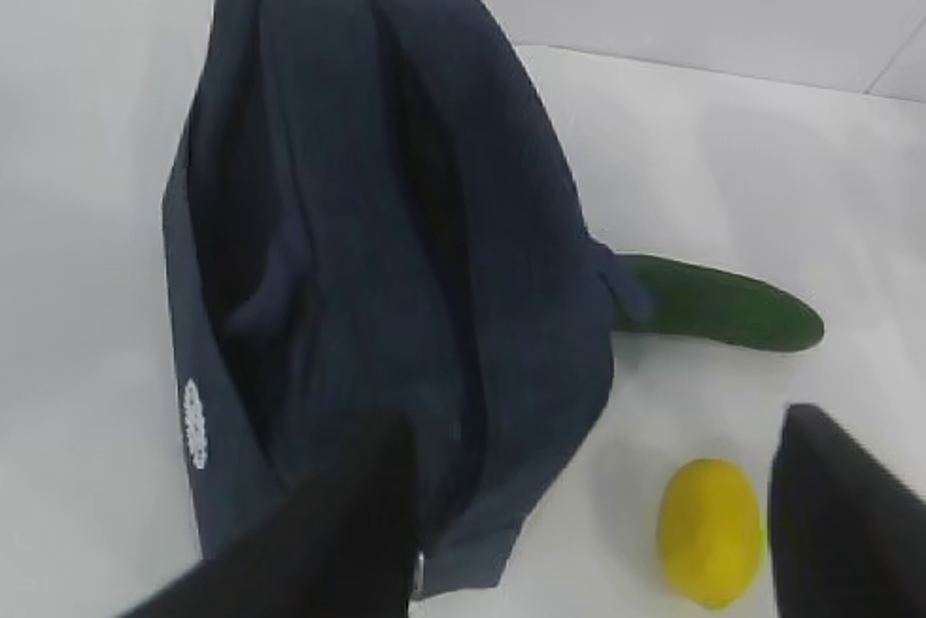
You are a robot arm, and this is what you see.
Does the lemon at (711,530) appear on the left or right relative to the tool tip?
Right!
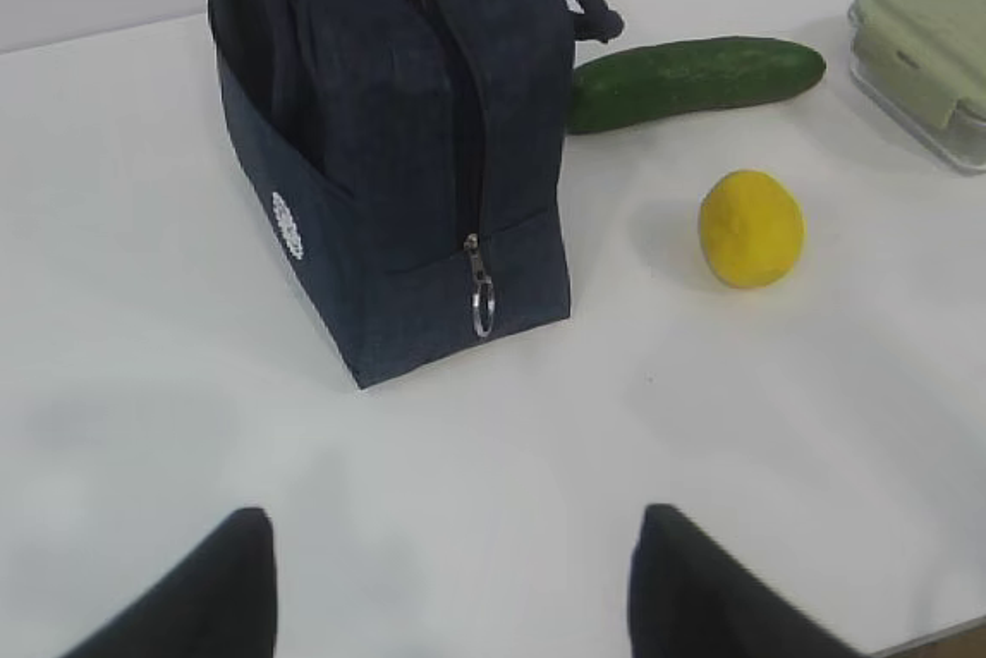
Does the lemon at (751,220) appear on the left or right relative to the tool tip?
Right!
